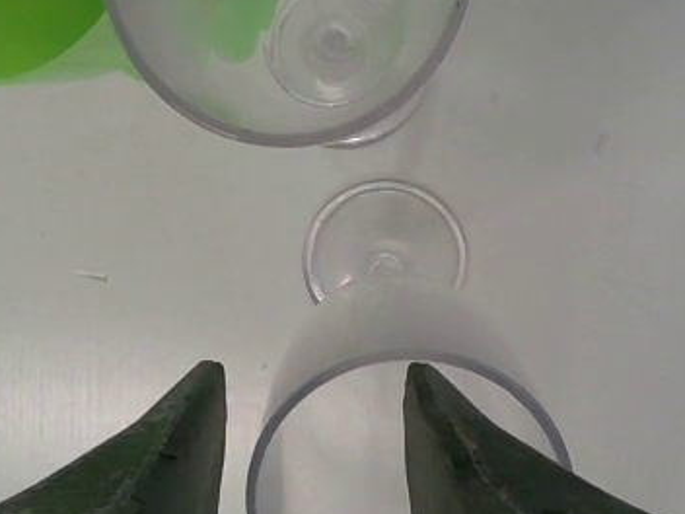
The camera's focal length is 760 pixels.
### Work out how far the point at (250, 431) is from the point at (526, 53). Measure in inches.
about 8 inches

### Checking: how far is the point at (250, 431) from my camera right now? Measure in inches.
about 14 inches

### Given the point at (448, 14) and the point at (39, 277), return the one farther from the camera.
the point at (39, 277)

### Please tell me the depth of the point at (154, 267) as seen from the camera. Measure in inches.
about 13 inches

### When you look at this picture and think about how far things are from the camera, which would you say is nearer, the point at (526, 53) or the point at (141, 18)?
the point at (141, 18)

### Can you tell how far the point at (10, 263) is from the camera? Measure in inches.
about 13 inches

### How far do you reckon the point at (448, 14) is from the point at (141, 18)? Measure in inches.
about 2 inches

